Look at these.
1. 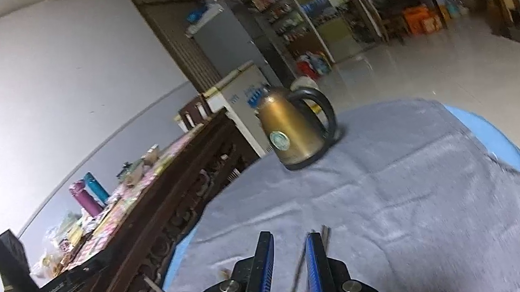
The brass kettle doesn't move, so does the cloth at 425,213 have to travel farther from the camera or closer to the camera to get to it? Farther.
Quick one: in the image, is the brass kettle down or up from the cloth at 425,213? Up.
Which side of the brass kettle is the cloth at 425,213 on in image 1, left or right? Right.
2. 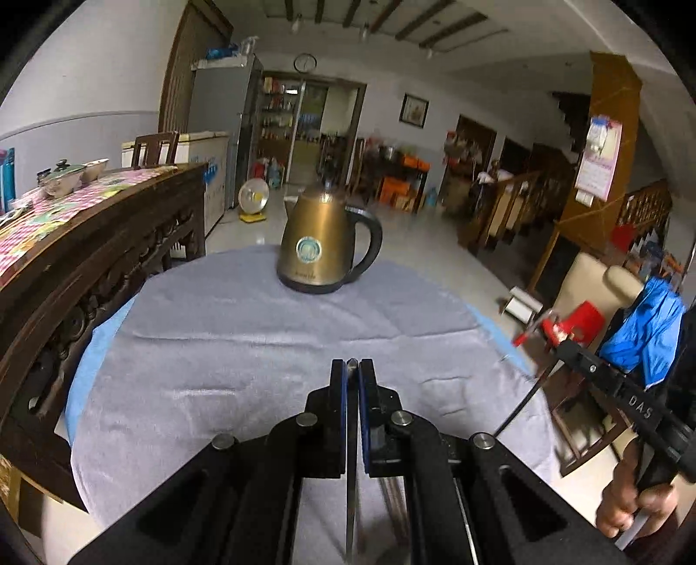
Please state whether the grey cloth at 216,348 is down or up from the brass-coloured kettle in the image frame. Down.
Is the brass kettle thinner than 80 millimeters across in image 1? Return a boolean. False
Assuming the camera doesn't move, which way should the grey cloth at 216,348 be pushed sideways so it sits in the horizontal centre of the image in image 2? Right.
